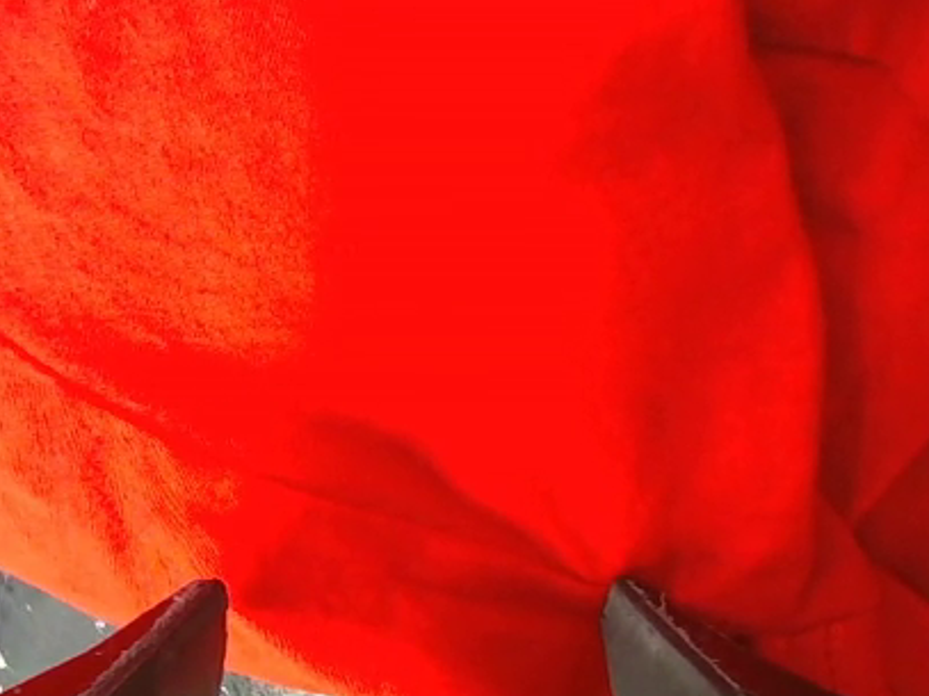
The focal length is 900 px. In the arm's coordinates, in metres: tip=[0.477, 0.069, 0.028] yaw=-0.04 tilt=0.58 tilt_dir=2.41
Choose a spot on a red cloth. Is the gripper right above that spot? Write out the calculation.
Red cloth: pixel (407, 281)
Going straight down, the gripper lands at: (415, 599)
Error right in the image ≈ -0.003 m
Error up in the image ≈ 0.052 m
Image right, in the arm's axes = (cos(yaw), sin(yaw)) = (cos(-0.04), sin(-0.04)) = (0.999, -0.040)
Image up, in the arm's axes = (-sin(yaw), cos(yaw)) = (0.040, 0.999)
Move = error right × image right + error up × image up = -0.003 × (0.999, -0.040) + 0.052 × (0.040, 0.999) = (-0.001, 0.052) m
New position = tip + move = (0.477, 0.069) + (-0.001, 0.052) = (0.476, 0.121) m
Length of the move = √((-0.001)² + 0.052²) = 0.052 m
Lined up (within 0.02 m)? 0.052 ≥ 0.02, so no
